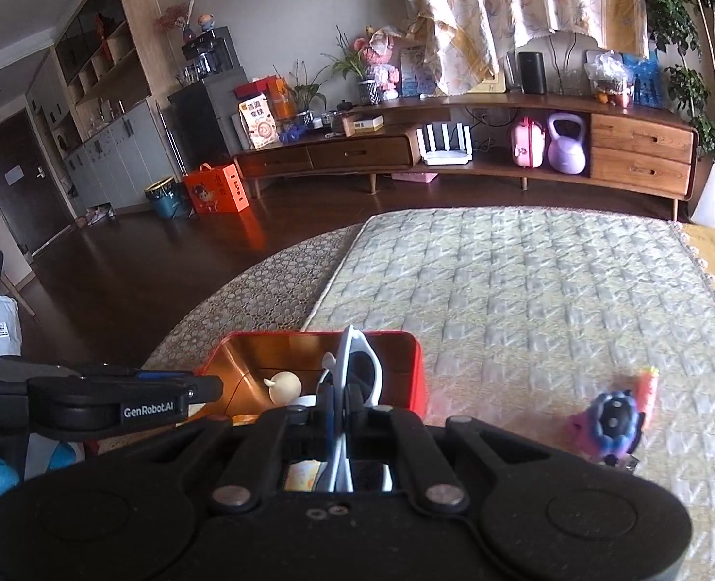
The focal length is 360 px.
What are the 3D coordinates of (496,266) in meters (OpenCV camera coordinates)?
(0.171, -0.031, 0.422)

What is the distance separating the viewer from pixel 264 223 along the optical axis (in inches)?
77.51

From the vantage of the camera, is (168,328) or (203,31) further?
(203,31)

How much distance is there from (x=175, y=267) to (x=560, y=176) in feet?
6.517

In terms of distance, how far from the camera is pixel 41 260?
320.8 centimetres

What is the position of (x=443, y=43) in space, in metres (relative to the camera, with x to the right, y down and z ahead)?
(0.411, -1.150, 1.364)

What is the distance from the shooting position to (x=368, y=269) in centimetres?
47.0

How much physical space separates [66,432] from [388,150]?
176.8 cm

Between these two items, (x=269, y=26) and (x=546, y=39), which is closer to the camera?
(x=546, y=39)

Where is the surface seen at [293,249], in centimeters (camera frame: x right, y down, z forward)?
(-10.3, -6.7, 57.7)

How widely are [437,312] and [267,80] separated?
2164 mm

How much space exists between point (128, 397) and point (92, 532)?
11.1cm

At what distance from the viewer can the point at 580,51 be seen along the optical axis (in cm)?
118.3

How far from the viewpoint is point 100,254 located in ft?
8.251

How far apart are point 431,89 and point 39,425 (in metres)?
1.923

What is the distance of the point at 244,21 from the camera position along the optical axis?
1.783 m

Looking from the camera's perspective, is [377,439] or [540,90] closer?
[377,439]

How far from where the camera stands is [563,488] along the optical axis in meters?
0.052

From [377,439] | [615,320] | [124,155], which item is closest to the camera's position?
[377,439]

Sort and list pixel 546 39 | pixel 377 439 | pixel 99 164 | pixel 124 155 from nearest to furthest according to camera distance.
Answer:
pixel 377 439
pixel 546 39
pixel 124 155
pixel 99 164

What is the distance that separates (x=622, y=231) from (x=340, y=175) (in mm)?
1967

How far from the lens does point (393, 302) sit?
412 millimetres

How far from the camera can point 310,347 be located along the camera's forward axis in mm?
314
